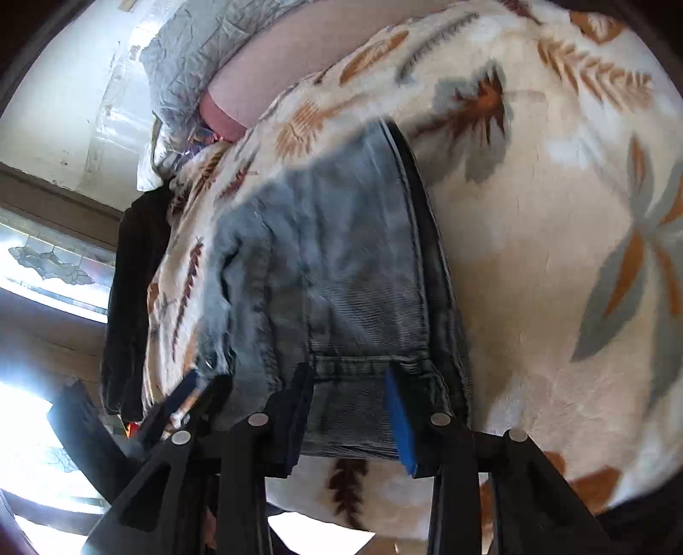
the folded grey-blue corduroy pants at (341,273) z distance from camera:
140 mm
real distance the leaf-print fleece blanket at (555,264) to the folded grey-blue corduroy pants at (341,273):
115 mm
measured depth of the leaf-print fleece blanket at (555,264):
100 mm
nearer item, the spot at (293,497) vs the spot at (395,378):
The spot at (395,378)
